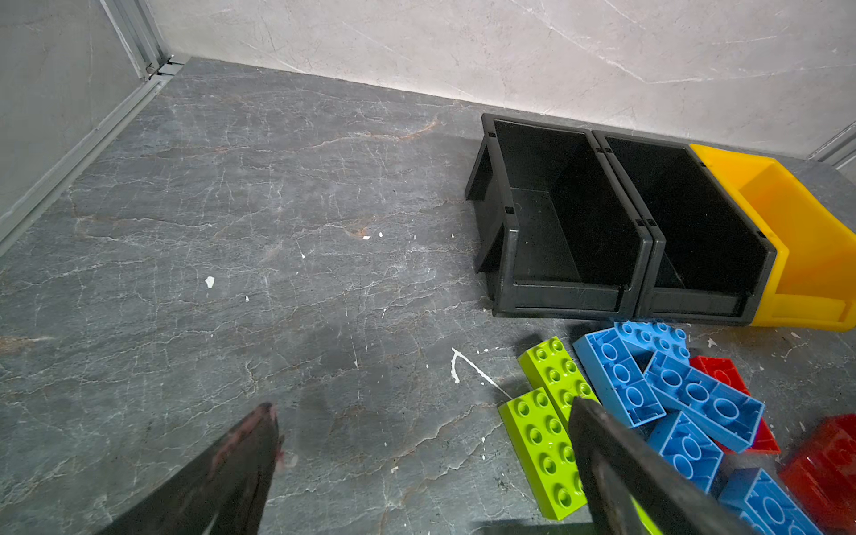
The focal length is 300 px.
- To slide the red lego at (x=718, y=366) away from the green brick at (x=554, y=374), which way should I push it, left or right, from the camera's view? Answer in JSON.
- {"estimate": "right"}
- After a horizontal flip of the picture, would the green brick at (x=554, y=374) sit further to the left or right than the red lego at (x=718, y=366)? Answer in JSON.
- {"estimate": "right"}
